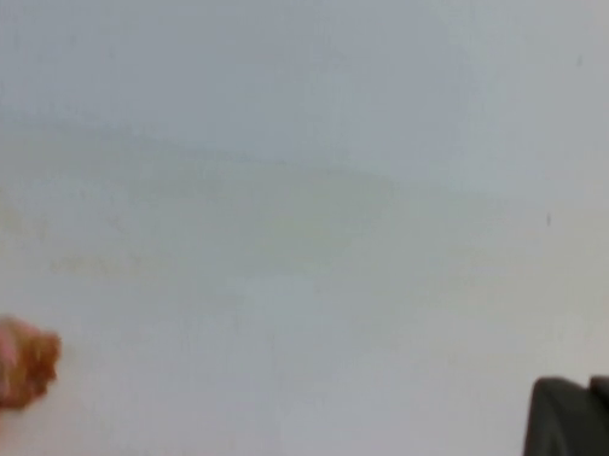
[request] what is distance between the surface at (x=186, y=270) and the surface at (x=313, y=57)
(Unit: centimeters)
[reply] Roughly 20.6 cm.
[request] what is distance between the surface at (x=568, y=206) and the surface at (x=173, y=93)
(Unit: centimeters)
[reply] Roughly 30.3 cm.
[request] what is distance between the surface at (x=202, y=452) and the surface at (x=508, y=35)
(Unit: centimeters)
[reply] Roughly 35.8 cm.
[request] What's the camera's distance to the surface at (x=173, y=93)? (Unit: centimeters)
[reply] It's roughly 55.2 cm from the lens.
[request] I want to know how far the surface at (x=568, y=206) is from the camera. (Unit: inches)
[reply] About 21.1 in.
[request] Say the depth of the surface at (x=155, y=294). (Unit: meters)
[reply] About 0.396 m from the camera.
